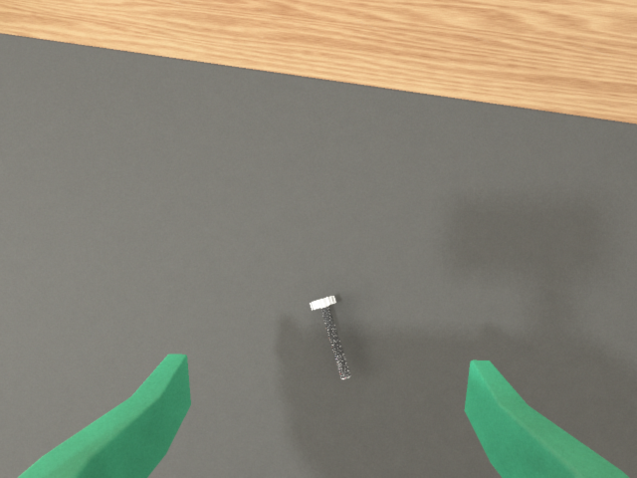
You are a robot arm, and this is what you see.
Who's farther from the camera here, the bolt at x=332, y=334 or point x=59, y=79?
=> Point x=59, y=79
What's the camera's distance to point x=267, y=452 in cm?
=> 21.6 centimeters
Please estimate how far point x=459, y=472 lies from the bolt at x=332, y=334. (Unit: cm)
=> 9.1 centimeters
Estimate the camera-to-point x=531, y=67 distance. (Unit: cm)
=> 100.4 centimeters
